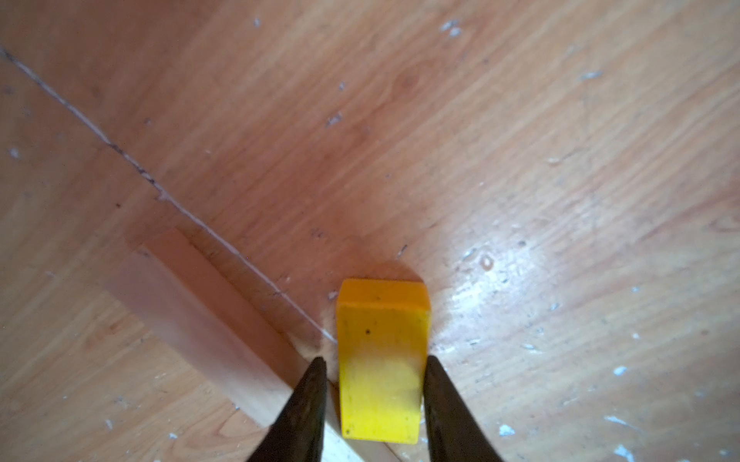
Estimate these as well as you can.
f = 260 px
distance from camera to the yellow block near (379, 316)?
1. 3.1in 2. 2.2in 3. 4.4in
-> 1.
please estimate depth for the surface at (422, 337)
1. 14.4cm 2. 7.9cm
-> 2.
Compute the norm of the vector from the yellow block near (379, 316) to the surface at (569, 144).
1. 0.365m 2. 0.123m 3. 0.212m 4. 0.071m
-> 4.
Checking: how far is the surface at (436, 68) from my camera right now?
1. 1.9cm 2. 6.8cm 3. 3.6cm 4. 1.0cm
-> 2.
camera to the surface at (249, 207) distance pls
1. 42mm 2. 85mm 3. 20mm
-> 2.
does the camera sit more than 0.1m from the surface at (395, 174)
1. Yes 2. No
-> 2.
